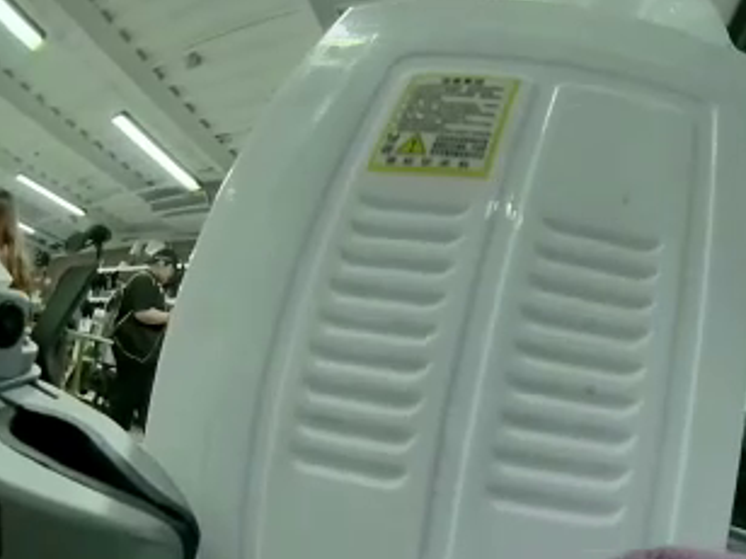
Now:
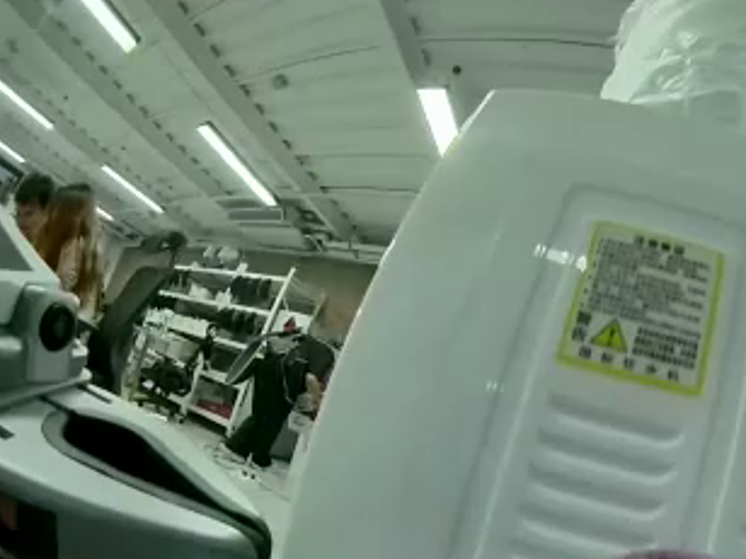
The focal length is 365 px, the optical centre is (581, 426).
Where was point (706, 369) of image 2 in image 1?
[494, 157]
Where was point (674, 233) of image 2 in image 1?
[478, 71]
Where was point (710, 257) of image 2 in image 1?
[507, 82]
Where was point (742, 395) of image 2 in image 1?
[527, 173]
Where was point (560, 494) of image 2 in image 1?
[363, 268]
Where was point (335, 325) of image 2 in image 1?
hidden
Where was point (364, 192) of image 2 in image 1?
hidden
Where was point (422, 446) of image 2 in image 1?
[262, 256]
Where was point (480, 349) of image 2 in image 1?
[310, 178]
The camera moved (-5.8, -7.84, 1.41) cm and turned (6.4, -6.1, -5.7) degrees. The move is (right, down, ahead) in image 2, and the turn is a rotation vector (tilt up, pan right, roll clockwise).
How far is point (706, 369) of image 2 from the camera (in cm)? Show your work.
Match in image 1: (494, 157)
Lens distortion: too large to triangulate
Depth by eye ≈ 13.3 cm
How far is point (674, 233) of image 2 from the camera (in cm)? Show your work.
Match in image 1: (478, 71)
Lens distortion: too large to triangulate
Depth by eye ≈ 14.3 cm
